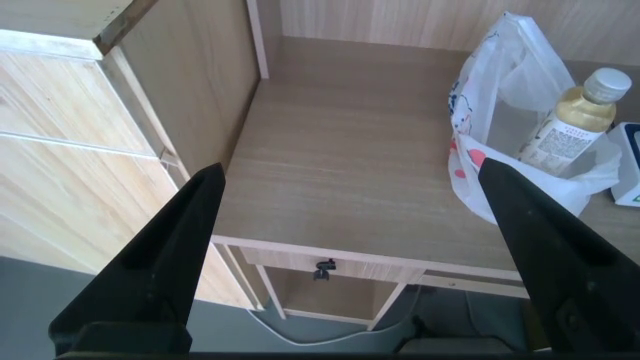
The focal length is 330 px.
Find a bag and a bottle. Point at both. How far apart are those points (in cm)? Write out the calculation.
Bag: at (512, 84), depth ≈ 56.0 cm
Bottle: at (578, 120), depth ≈ 39.1 cm
Gap in the image plane ≈ 9.7 cm
Depth gap = 56.0 - 39.1 = 16.9 cm
Distance = √(gap in the image plane² + depth gap²) = √(9.7² + 16.9²) = 19.5 cm
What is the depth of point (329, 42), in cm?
67.8
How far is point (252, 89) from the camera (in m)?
0.595
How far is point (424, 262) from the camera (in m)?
0.426
